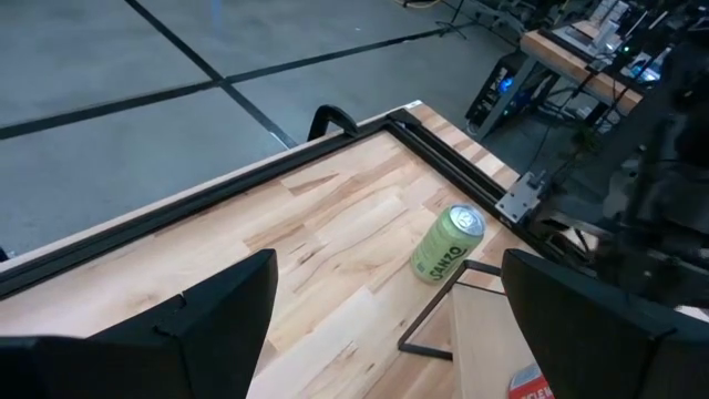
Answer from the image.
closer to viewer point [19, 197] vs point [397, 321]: point [397, 321]
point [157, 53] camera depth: 2.111 m
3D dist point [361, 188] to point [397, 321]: 0.249 m
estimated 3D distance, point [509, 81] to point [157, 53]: 2.344 m
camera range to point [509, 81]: 2.608 m
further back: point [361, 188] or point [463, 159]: point [463, 159]
